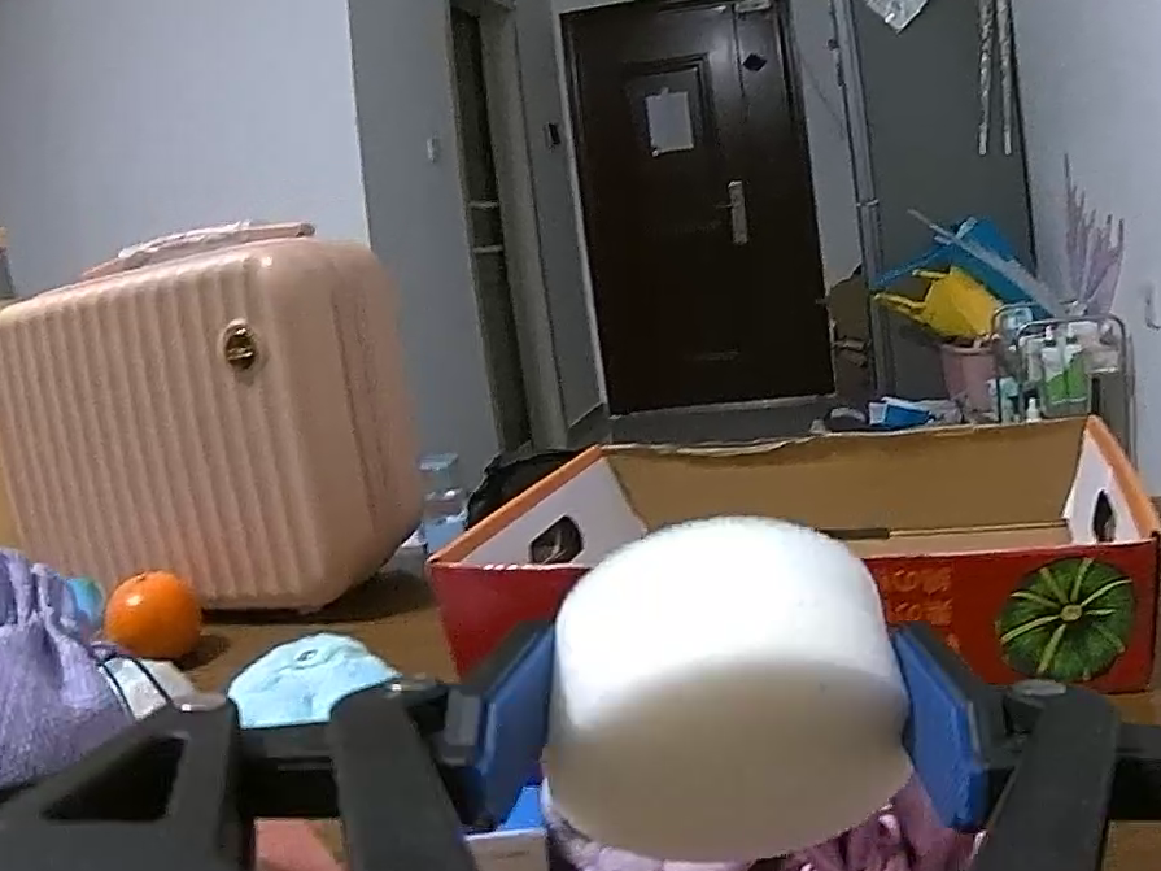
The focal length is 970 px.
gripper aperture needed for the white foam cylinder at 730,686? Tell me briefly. The white foam cylinder at 730,686 measures 47 mm across.
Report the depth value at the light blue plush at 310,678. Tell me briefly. The z-distance from the camera to the light blue plush at 310,678 is 404 mm.
